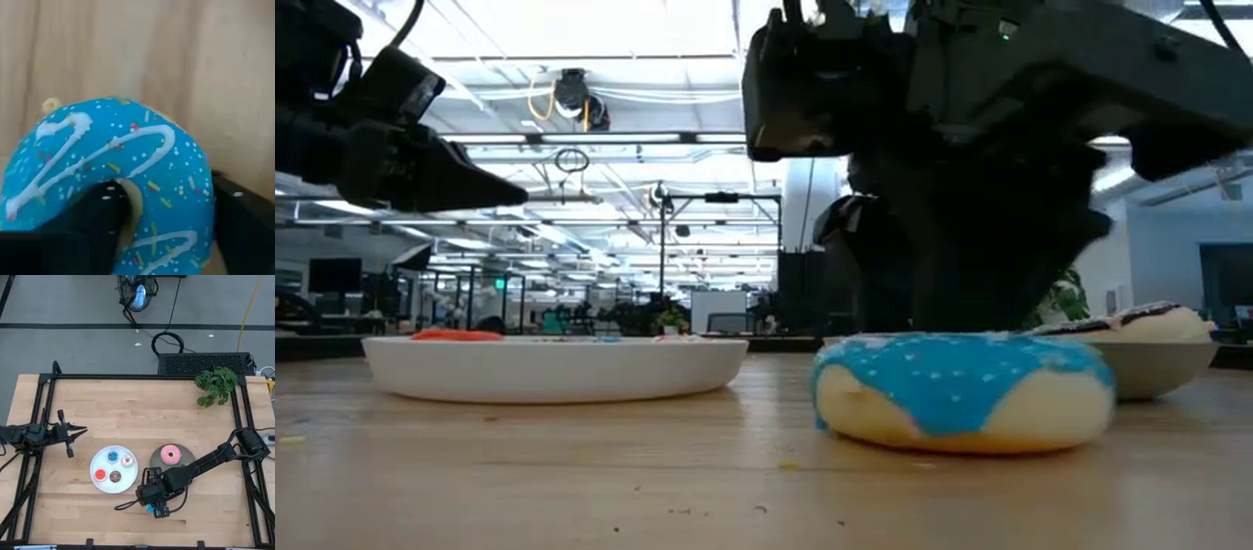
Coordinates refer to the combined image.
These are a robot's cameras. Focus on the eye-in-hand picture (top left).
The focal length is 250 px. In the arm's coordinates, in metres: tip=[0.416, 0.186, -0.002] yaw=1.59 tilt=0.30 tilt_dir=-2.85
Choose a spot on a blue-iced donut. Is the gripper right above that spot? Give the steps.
Blue-iced donut: pixel (162, 172)
Going straight down, the gripper lands at: (164, 180)
Offset right in the picture: about -0.001 m
Offset up in the picture: about 0.009 m
Picture right, in the arm's axes = (cos(yaw), sin(yaw)) = (cos(1.59), sin(1.59)) = (-0.019, 1.000)
Picture up, in the arm's axes = (-sin(yaw), cos(yaw)) = (-1.000, -0.019)
Move = offset right * picture right + offset up * picture up = -0.001 * (-0.019, 1.000) + 0.009 * (-1.000, -0.019) = (-0.009, -0.001) m
Goal = tip + move = (0.416, 0.186) + (-0.009, -0.001) = (0.407, 0.185) m
Distance to move = sqrt((-0.009)^2 + (-0.001)^2) = 0.009 m
Lined up (within 0.02 m)? 0.009 < 0.02, so yes
